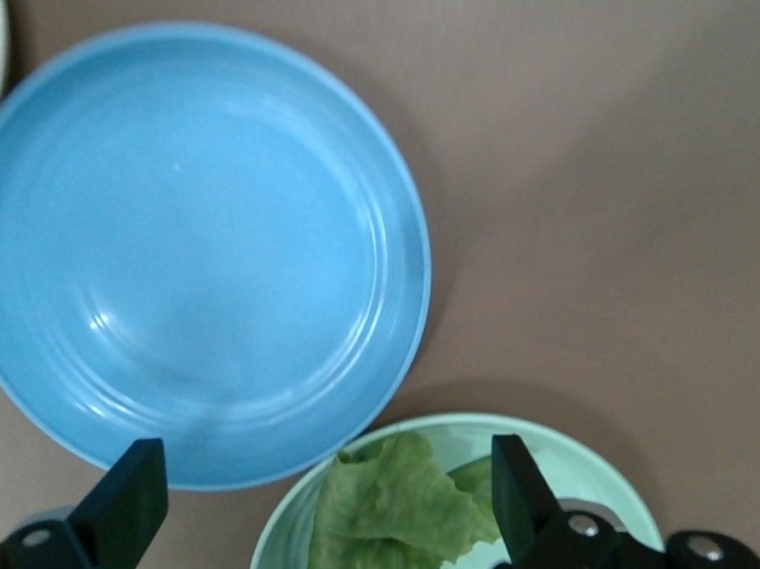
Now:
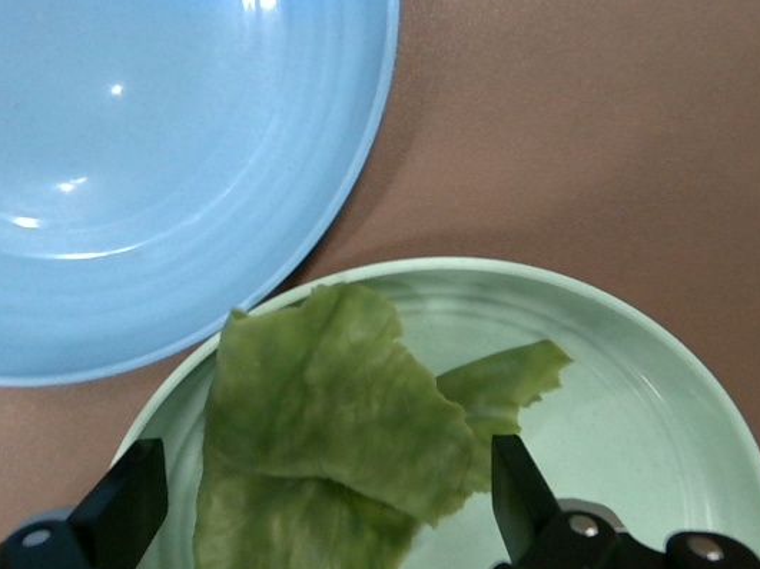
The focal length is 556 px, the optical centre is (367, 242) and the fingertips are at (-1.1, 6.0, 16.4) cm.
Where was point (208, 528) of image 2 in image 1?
[319, 568]
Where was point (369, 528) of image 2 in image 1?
[414, 563]
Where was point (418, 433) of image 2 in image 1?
[444, 510]
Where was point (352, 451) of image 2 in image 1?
[405, 523]
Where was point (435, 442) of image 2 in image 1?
[454, 514]
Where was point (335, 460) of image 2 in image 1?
[394, 528]
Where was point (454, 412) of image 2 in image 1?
[465, 497]
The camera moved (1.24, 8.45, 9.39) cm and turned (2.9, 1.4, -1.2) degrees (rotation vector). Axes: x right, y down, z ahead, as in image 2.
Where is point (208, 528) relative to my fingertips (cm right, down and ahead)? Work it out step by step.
Same point in image 1: (319, 568)
Lens distortion: small
Without the rotation = (319, 568) rotated by (-2.9, -1.4, 1.2) degrees = (296, 607)
Disparity in x = 296 - 208 = 88 px
Pixels from centre = 296 - 367 = -71 px
Depth = (focal length · move right - pixels from centre · move ahead) / disparity = (556 · 1.24 - (-71) · 9.39) / 88 = (689.44 - (-666.69)) / 88 = 1356.13 / 88 = 15.4 cm
Right of the camera = (x - centre x) · depth / focal length = (208 - 367) · 15.4 / 556 = -4.4 cm
Down from the camera = (y - centre y) · depth / focal length = (528 - 242) · 15.4 / 556 = 7.9 cm
Offset = (right, down, depth) - fingertips = (-4.4, 7.9, 15.4) - (-1.1, 6.0, 16.4) = (-3.3, 1.9, -1.0) cm
Is that point where the fingertips would close? no
